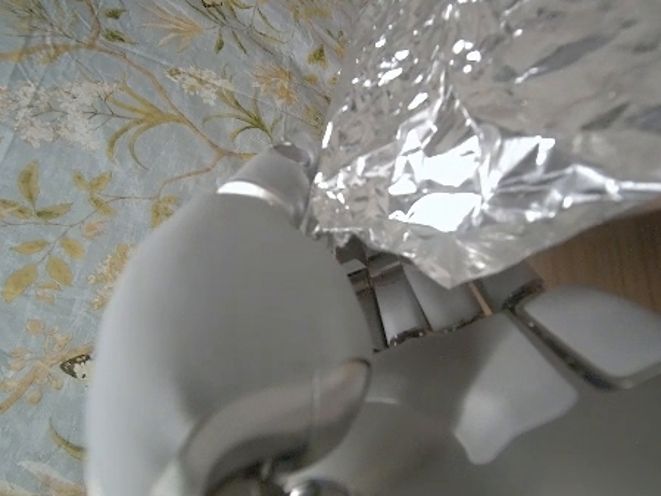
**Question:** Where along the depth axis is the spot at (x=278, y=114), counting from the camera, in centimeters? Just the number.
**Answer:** 65.8

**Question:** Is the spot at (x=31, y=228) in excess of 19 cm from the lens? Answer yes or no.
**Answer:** Yes.

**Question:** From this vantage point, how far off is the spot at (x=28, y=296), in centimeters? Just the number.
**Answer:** 41.7

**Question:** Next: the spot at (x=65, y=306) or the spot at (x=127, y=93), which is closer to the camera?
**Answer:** spot at (x=65, y=306)

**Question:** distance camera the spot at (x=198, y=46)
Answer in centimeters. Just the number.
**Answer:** 64.1

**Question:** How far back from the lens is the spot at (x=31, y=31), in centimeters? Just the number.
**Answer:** 53.6

